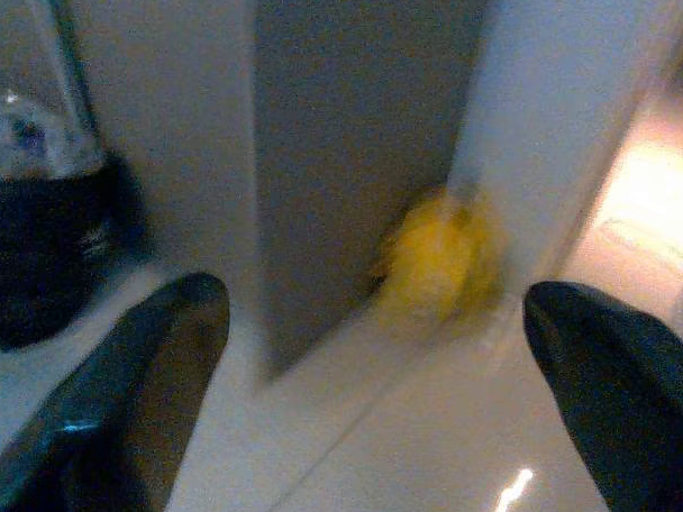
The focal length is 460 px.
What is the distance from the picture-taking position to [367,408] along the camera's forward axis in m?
0.821

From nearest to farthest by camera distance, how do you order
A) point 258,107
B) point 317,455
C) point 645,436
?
point 645,436 < point 258,107 < point 317,455

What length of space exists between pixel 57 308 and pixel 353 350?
2.005ft

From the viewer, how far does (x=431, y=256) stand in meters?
0.969

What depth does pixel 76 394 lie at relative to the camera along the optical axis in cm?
6.0

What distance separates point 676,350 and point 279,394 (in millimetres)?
816

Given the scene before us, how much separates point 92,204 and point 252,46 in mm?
631

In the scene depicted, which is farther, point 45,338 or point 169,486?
point 45,338

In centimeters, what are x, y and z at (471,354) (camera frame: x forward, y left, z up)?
(87.2, -24.7, -18.8)

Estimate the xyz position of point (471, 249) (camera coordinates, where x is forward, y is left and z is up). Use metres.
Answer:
(0.971, -0.276, 0.013)

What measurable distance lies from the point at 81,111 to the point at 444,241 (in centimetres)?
79.9

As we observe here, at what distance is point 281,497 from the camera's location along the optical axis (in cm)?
73.3

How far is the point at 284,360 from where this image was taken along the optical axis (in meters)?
0.871

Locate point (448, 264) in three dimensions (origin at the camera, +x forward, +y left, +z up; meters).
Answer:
(0.958, -0.225, -0.018)

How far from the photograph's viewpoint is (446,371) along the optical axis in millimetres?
855

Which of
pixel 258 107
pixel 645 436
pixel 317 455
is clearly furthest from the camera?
pixel 317 455

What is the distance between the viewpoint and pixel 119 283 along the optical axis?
39.06 inches

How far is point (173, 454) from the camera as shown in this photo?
77 mm

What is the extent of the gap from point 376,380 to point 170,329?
0.811m

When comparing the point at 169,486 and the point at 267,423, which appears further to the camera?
the point at 267,423

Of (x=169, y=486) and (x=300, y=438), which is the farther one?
(x=300, y=438)

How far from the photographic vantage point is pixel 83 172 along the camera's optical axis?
927 mm

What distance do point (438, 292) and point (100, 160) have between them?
76.9cm
